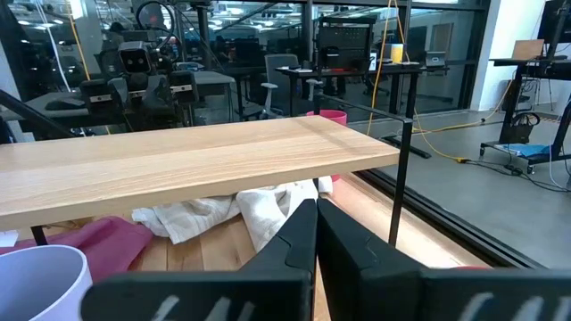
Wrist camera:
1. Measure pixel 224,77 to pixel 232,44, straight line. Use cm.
Going straight from pixel 224,77 to pixel 232,44 covers 273.3 cm.
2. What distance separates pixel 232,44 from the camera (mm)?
Pixel 232,44 is at a depth of 3751 mm.
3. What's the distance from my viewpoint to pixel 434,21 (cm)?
In camera coordinates, pixel 434,21 has a depth of 447.7 cm.
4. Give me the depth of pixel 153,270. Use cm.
Pixel 153,270 appears at a camera distance of 33.9 cm.
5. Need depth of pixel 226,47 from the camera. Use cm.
Looking through the camera, pixel 226,47 is about 374.7 cm away.
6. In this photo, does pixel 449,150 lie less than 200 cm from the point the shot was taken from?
No
